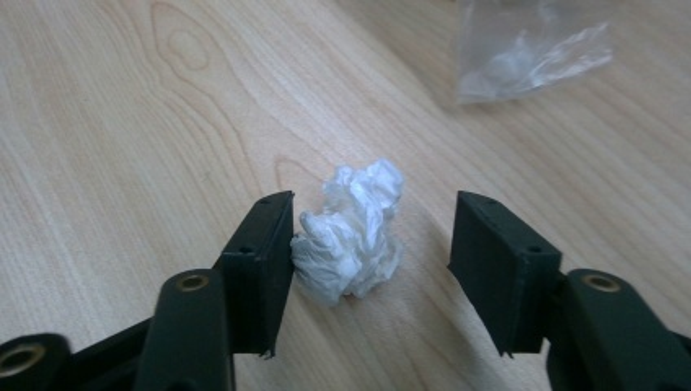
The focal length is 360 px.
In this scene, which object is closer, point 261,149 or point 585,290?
point 585,290

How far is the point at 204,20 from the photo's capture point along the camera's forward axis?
0.155m

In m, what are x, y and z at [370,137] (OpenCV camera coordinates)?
(0.010, -0.022, 0.134)

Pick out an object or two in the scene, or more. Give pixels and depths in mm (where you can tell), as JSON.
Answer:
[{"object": "clear plastic bag", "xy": [530, 52]}, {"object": "paper ball", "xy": [351, 233], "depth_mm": 87}]

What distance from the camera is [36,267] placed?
0.397 ft

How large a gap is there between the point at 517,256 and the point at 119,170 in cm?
13.6

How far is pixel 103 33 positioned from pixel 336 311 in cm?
15.5

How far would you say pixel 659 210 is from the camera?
12.3 centimetres

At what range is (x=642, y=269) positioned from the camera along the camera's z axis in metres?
0.116

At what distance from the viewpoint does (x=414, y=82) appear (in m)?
0.142

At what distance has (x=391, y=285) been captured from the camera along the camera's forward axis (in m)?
0.116

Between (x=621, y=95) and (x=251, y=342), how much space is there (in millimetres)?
160

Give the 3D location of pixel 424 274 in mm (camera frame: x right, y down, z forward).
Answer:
(26, 26, 117)

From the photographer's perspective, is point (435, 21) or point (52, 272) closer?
point (52, 272)

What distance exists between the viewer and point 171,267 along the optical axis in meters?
0.120

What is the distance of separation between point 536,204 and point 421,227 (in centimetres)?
4.2

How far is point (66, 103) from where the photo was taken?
0.143m

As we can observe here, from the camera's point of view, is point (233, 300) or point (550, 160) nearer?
point (233, 300)
